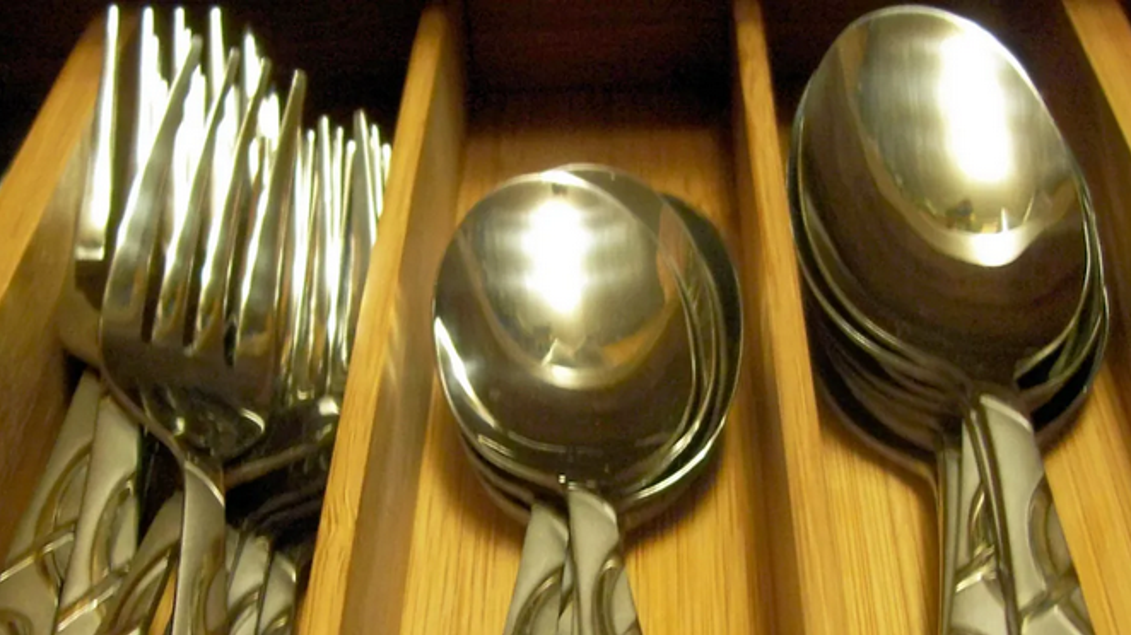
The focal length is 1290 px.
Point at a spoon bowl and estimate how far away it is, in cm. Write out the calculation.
Location: (564, 337)
Edges: (513, 183), (612, 483)
Size in the image = √((612 - 513)² + (483 - 183)²) = 316 px
Actual size ≈ 4.8 cm
Distance = focal length × actual size / size in the image = 1290 × 4.8 / 316 = 19.6 cm
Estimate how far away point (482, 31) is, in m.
0.230
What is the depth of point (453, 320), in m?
0.197
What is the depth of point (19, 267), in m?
0.186
